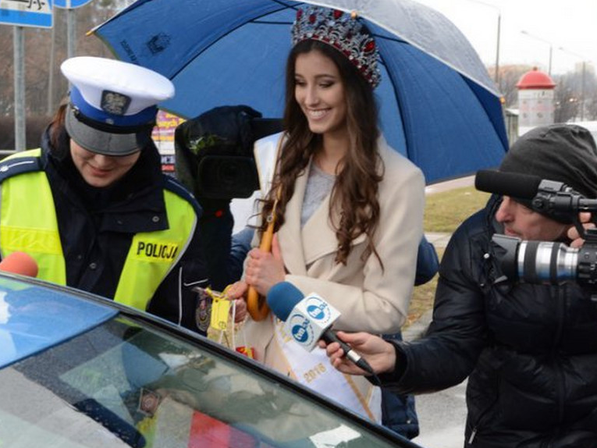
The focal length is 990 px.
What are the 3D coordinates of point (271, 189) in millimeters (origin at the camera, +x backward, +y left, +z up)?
(-3005, 82, 105)

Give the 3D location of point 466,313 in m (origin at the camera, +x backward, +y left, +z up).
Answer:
(-2.53, -0.43, -0.23)

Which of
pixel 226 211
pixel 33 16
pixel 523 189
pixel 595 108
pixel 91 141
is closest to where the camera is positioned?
pixel 523 189

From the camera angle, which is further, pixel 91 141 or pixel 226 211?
pixel 226 211

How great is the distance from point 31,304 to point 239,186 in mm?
1559

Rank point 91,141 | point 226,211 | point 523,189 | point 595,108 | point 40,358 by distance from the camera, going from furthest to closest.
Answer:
point 595,108 → point 226,211 → point 91,141 → point 523,189 → point 40,358

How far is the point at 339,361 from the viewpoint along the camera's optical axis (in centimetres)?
235

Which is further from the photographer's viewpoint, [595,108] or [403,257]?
[595,108]

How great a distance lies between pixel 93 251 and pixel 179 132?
82 centimetres

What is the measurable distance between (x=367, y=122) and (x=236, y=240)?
0.64m

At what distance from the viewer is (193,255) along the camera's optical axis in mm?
2946

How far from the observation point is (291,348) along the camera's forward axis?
9.14ft

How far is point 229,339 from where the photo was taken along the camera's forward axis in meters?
2.89

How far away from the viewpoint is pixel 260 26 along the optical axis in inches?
146

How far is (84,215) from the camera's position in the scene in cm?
280

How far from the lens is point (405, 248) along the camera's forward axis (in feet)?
9.21

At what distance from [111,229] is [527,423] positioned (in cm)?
125

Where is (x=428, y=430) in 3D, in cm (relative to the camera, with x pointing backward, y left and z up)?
(-545, -72, -114)

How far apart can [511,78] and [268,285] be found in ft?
234

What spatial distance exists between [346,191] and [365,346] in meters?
0.58

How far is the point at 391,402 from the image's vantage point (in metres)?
2.95

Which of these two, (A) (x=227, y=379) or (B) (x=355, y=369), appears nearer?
(A) (x=227, y=379)

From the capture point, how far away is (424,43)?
2.71m
